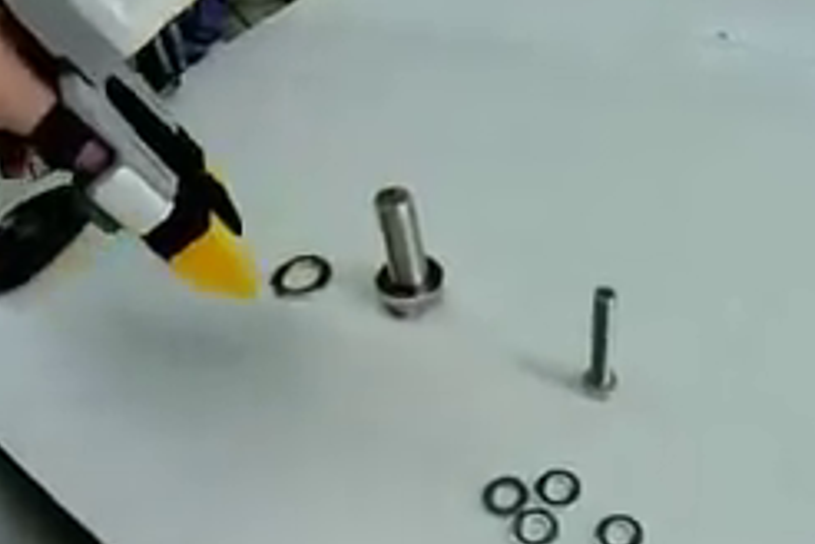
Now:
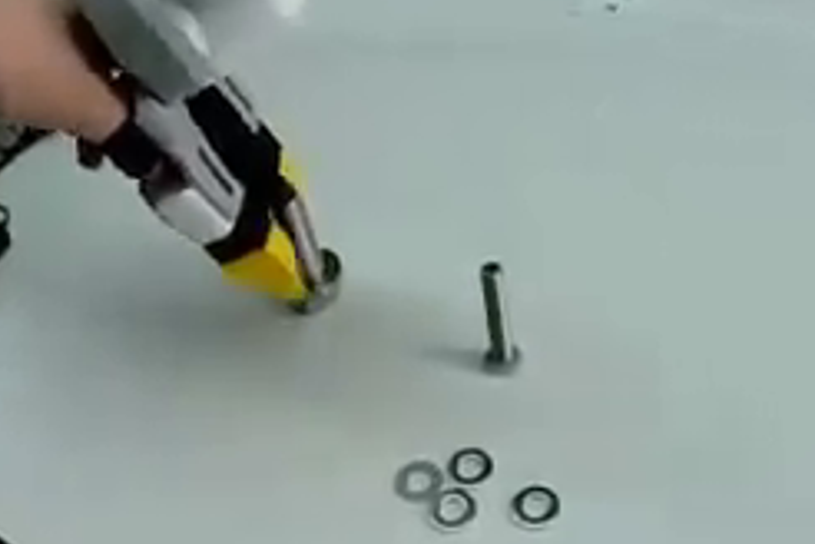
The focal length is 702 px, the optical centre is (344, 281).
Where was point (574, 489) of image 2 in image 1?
[658, 520]
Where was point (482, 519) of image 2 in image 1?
[563, 541]
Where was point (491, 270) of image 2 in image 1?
[605, 295]
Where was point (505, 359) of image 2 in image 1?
[602, 384]
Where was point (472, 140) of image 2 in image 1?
[580, 156]
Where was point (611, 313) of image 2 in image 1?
[708, 348]
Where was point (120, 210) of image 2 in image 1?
hidden
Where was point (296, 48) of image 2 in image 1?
[405, 42]
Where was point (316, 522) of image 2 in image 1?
[397, 528]
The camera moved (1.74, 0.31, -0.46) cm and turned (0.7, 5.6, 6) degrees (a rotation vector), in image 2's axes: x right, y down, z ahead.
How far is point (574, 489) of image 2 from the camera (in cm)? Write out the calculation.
Same point in image 1: (658, 520)
Lens distortion: too large to triangulate
Depth by eye ≈ 26.3 cm
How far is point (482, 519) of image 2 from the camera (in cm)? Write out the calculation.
Same point in image 1: (563, 541)
Lens distortion: too large to triangulate
Depth by eye ≈ 26.4 cm
